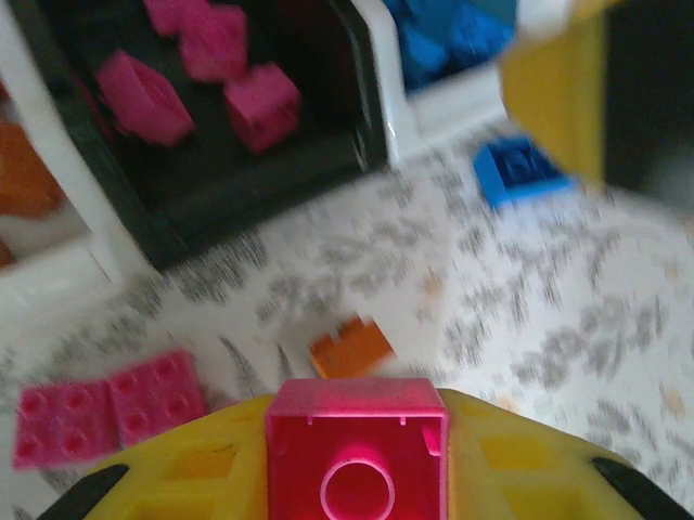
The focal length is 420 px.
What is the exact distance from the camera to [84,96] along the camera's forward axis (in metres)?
0.145

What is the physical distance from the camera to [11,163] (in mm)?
178

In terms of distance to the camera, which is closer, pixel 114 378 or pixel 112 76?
pixel 114 378

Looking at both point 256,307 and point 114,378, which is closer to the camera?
point 114,378

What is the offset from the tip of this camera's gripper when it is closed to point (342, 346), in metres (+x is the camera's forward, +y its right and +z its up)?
(0.086, -0.005, -0.002)

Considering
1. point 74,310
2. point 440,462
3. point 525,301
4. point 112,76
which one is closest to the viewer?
point 440,462

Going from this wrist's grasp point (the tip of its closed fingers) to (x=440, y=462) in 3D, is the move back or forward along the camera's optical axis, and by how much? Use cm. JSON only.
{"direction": "back", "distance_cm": 2.3}

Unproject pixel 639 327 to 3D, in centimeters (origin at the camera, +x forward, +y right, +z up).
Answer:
(23.9, 16.5, -3.8)

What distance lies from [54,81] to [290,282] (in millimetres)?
125

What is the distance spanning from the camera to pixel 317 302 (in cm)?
21.6

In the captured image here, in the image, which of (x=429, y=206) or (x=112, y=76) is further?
(x=429, y=206)

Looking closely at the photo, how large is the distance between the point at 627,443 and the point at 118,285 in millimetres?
258

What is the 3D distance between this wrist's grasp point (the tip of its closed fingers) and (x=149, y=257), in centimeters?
12.1

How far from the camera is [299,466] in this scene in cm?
7.3

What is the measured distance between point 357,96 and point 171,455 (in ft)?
0.536

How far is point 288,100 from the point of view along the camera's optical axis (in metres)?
0.213

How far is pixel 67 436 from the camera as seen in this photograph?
0.533ft

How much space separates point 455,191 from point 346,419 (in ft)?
0.646

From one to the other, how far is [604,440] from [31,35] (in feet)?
1.008

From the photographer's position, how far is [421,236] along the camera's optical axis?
0.771 feet

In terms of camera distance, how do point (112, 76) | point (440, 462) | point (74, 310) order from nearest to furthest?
point (440, 462) → point (74, 310) → point (112, 76)

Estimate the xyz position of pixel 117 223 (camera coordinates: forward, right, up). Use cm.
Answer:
(16.1, -8.9, 1.4)

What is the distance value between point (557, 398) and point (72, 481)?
23.2 centimetres

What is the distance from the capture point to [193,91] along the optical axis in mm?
236

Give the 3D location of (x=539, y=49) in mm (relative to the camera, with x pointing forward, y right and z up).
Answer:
(84, 38, 42)

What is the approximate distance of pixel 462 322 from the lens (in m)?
0.224

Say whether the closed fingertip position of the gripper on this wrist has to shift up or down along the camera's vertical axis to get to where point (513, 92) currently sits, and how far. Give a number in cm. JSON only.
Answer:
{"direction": "up", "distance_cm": 7.4}
